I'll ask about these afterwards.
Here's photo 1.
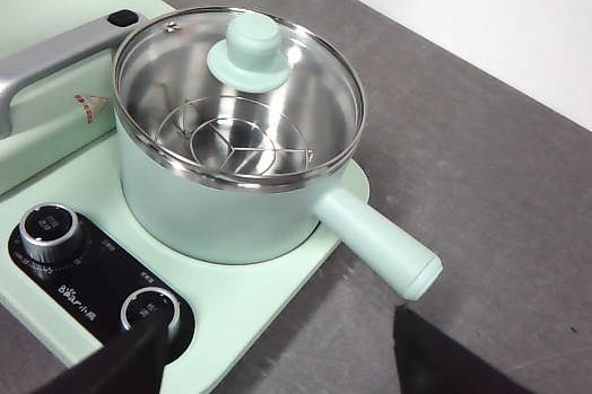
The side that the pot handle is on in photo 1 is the right.
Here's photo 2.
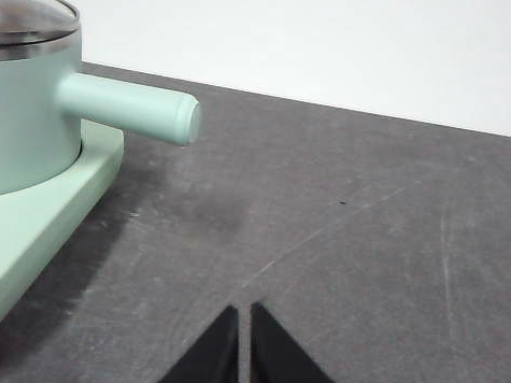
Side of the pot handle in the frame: left.
